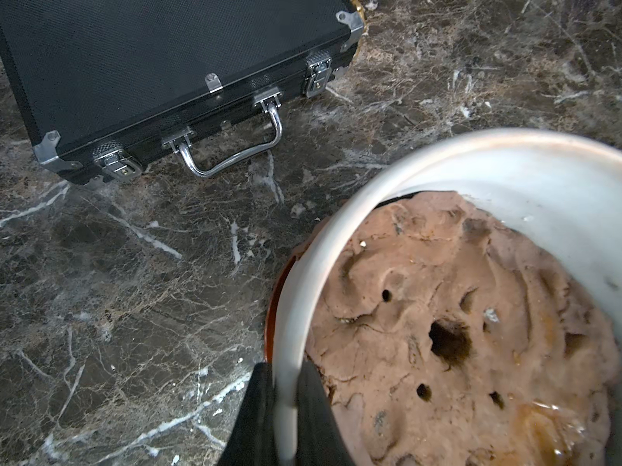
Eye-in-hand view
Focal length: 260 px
Report the depth value at the black case at [161, 60].
1: 0.206 metres
2: 0.108 metres
1
How far does the camera sit from the point at [522, 249]?
1: 0.212 metres
2: 0.146 metres
2
How much further from the camera does the point at [323, 110] appear to be than the point at [493, 197]?
1: 0.151 metres
2: 0.102 metres
1
If you stretched a string from the point at [335, 246] straight to the black case at [161, 60], how long would it be?
1: 0.227 metres
2: 0.142 metres
1
Guess how far the point at [335, 246] is from the lens.
1: 0.090 metres
2: 0.055 metres
1
Distance of the point at [215, 225] from the lens?
1: 0.116 metres
2: 0.253 metres
3: 0.053 metres
4: 0.024 metres
2
How far from the point at [522, 249] is the point at [323, 110]?
1: 0.413 metres
2: 0.115 metres
3: 0.218 metres
4: 0.061 metres
3
Quick one: depth of the point at [95, 202]?
1: 0.113 metres
2: 0.238 metres
2
